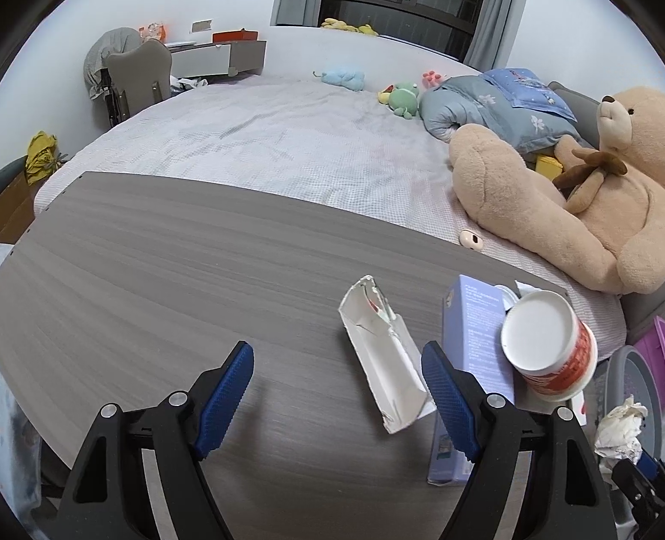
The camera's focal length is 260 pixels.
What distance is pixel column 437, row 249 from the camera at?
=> Close to 25.2 centimeters.
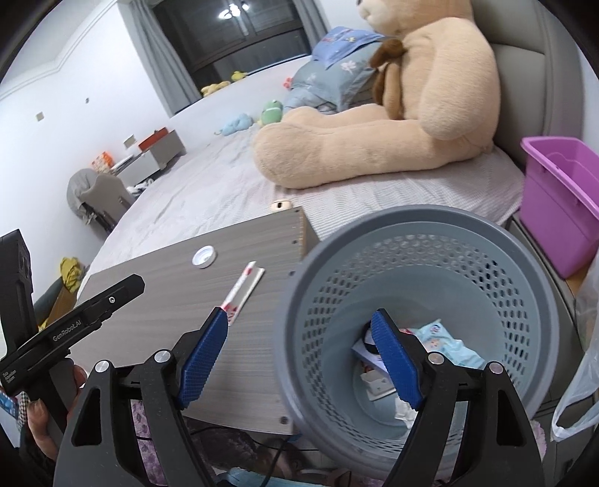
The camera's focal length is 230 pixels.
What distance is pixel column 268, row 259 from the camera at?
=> Close to 30.4 centimeters.
